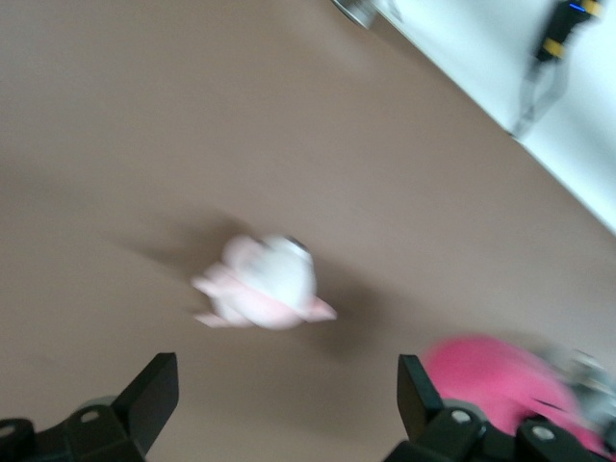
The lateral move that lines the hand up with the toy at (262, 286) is 4.4 cm to the left.
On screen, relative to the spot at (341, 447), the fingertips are higher.
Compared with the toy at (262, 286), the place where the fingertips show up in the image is lower.
